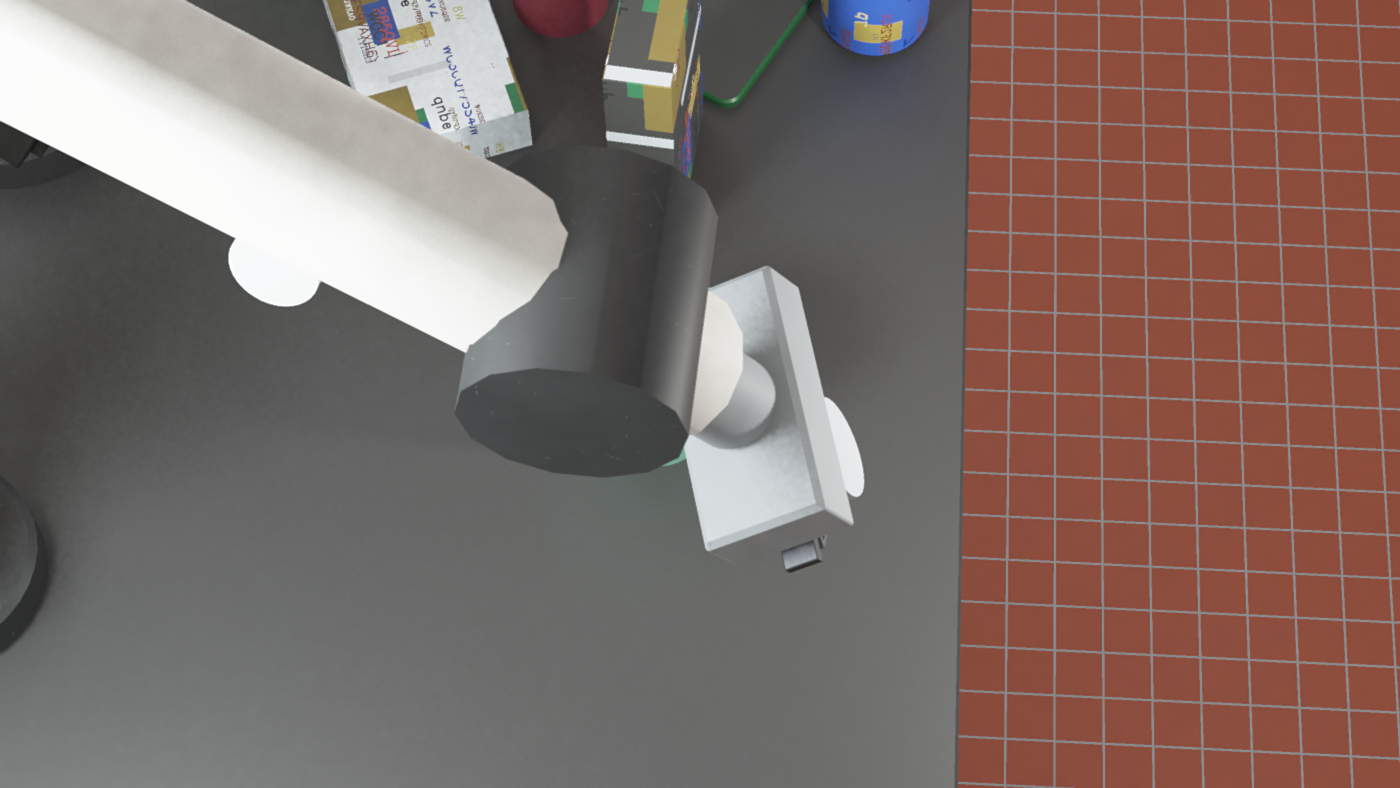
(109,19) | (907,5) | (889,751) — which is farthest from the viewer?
(907,5)

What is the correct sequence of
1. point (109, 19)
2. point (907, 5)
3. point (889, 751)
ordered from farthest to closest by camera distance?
1. point (907, 5)
2. point (889, 751)
3. point (109, 19)

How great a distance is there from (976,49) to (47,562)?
4.747 feet

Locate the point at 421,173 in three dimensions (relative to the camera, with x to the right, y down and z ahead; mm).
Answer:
(-104, -83, 1062)

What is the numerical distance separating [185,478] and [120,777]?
18.0 centimetres

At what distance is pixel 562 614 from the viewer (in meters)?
1.565

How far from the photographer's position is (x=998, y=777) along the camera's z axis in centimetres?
245.3

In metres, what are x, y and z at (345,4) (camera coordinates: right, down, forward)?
(-0.214, -0.235, 1.708)

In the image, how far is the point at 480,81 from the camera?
5.514 ft

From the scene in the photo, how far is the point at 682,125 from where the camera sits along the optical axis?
63.26 inches

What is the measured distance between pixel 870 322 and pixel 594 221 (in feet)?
1.894

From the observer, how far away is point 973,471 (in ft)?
8.494

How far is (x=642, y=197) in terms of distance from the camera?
3.601ft

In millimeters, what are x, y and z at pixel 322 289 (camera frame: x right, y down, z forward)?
(-222, -61, 1662)

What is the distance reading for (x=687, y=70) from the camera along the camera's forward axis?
5.225 feet

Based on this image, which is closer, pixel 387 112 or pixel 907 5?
pixel 387 112

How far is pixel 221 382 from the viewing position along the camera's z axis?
163.5 centimetres

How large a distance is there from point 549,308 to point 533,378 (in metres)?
0.027

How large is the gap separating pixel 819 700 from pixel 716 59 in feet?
1.368

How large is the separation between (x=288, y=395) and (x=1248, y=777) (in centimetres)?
113.4

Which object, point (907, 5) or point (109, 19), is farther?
point (907, 5)

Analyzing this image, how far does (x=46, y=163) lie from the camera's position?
5.506 feet
